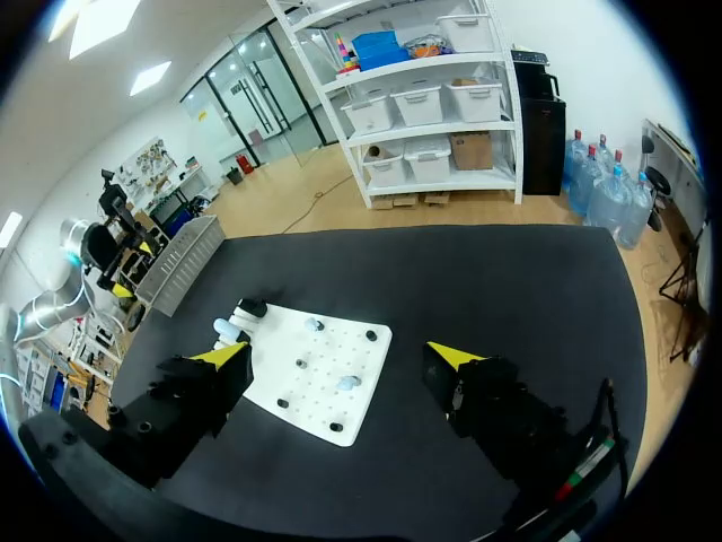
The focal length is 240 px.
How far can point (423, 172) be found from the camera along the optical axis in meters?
1.452

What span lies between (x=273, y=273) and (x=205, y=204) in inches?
169.78

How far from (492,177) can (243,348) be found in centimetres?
171.4

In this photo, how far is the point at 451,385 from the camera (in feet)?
0.243

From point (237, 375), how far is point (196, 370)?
0.083 feet

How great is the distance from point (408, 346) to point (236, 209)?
10.928 ft

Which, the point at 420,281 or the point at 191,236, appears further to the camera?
the point at 191,236

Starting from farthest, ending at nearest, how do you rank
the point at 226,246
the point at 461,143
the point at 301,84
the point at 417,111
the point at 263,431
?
the point at 301,84 → the point at 461,143 → the point at 417,111 → the point at 226,246 → the point at 263,431

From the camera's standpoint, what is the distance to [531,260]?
267 mm

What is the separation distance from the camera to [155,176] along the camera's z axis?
3012 mm

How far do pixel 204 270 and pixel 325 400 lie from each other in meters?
0.538

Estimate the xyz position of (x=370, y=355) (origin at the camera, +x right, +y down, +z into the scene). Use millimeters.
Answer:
(29, 111, 274)

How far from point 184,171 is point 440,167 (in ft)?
14.539

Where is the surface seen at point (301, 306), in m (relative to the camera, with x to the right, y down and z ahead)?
(-0.072, 0.069, 0.376)

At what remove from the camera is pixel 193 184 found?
373.3cm

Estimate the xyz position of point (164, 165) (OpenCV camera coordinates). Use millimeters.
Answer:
(-3326, -1789, 3134)

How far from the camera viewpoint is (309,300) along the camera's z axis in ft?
1.240

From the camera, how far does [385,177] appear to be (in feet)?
5.296

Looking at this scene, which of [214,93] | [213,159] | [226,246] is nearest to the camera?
[226,246]

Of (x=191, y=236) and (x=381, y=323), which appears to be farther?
(x=191, y=236)

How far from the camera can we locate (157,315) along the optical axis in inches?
21.73

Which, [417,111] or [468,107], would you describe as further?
[417,111]

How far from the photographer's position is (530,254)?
0.898ft
